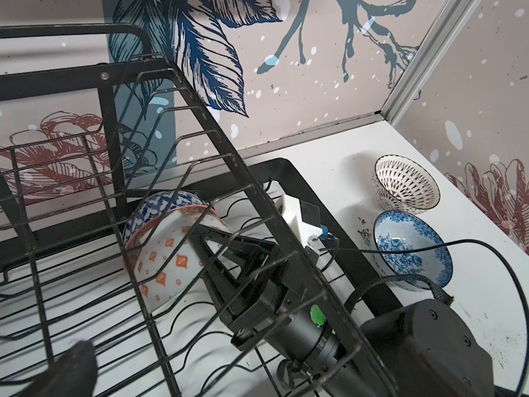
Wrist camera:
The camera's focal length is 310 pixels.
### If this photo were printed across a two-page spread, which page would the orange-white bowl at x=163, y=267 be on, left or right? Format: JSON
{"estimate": "left"}

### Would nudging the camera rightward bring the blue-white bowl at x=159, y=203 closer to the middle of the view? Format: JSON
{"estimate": "no"}

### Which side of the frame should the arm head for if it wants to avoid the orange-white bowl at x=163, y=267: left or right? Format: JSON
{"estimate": "right"}

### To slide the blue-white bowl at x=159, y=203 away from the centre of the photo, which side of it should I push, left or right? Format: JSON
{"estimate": "right"}

